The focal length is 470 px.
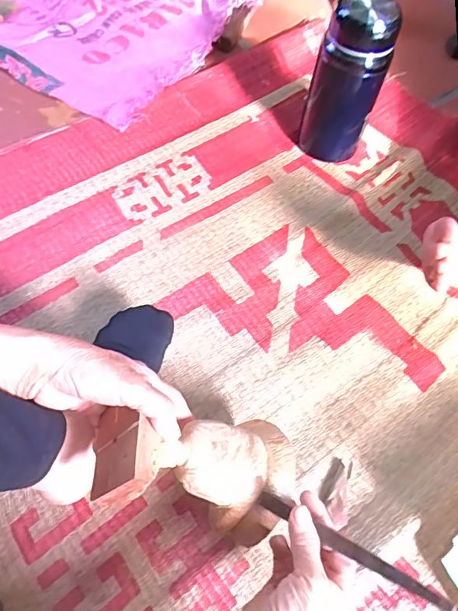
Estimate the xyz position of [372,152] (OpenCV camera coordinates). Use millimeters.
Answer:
(227, -243, 758)

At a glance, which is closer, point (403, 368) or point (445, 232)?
point (445, 232)

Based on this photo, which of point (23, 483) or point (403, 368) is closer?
point (23, 483)

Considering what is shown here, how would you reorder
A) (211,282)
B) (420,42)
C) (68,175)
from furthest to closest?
(420,42), (68,175), (211,282)

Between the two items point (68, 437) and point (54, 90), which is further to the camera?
point (54, 90)

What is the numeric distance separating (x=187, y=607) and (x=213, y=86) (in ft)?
2.412

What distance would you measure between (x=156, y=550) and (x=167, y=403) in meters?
0.199

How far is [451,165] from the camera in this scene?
74.4cm

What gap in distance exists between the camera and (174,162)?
27.93 inches

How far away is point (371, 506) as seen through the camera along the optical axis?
1.597 feet

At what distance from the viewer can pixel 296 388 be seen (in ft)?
1.808

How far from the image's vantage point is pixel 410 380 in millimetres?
561

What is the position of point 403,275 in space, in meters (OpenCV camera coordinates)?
(0.236, -0.040, 0.641)

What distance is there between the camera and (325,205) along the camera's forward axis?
2.274ft

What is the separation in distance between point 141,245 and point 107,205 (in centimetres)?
8.4

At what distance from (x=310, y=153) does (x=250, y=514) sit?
54.4cm

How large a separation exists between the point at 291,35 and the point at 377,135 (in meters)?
0.263

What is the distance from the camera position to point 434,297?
0.625 metres

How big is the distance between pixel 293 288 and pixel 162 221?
0.205 m

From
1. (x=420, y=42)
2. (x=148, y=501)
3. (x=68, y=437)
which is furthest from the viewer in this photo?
(x=420, y=42)

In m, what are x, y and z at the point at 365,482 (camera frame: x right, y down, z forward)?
(0.145, 0.189, 0.504)

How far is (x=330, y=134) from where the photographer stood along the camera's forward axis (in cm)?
71.4

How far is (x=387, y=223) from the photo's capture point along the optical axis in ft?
2.251
